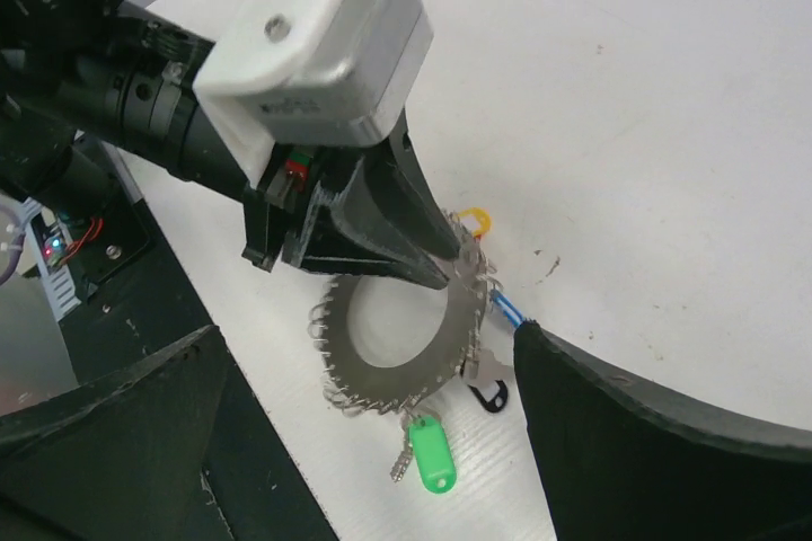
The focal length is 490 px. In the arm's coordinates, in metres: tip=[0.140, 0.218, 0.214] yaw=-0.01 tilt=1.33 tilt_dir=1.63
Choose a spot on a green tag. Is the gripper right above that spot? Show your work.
Green tag: at (426, 434)
Where the gripper would land: (448, 426)
Offset right in the picture ≈ -0.014 m
Offset up in the picture ≈ -0.005 m
Picture right, in the arm's axes = (cos(yaw), sin(yaw)) = (cos(-0.01), sin(-0.01)) = (1.000, -0.010)
Picture up, in the arm's axes = (-sin(yaw), cos(yaw)) = (0.010, 1.000)
Move = offset right × picture right + offset up × picture up = -0.014 × (1.000, -0.010) + (-0.005) × (0.010, 1.000) = (-0.014, -0.005) m
Goal = tip + move = (0.140, 0.218) + (-0.014, -0.005) = (0.126, 0.213) m
Length of the move = √((-0.014)² + (-0.005)²) = 0.015 m
Lined up (within 0.02 m)? 0.015 < 0.02, so yes
